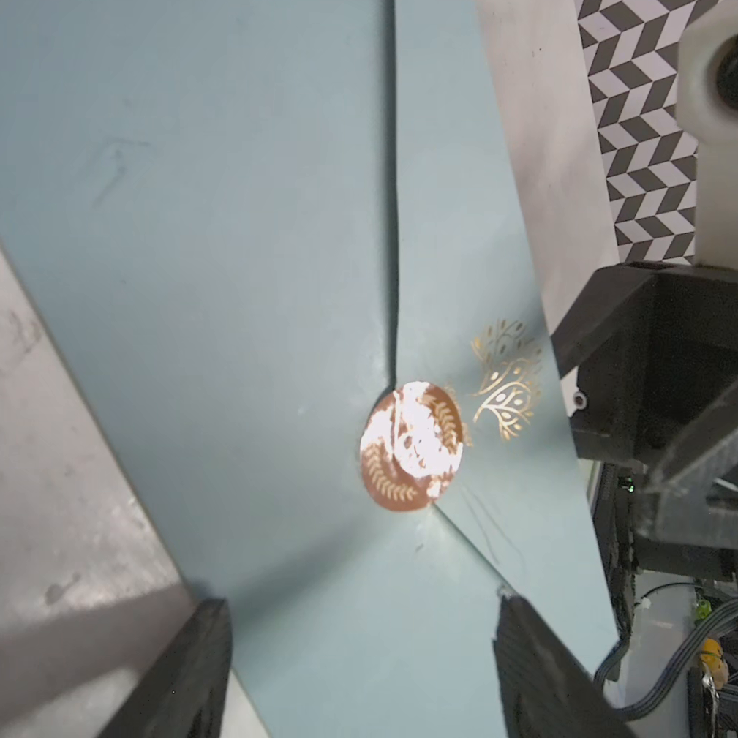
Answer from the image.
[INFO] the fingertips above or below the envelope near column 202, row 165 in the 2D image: Below.
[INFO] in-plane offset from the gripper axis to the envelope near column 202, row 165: Left by 0.025 meters; up by 0.073 meters.
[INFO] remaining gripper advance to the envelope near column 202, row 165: 0.029 meters.
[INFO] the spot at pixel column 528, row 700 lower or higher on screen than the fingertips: Lower.
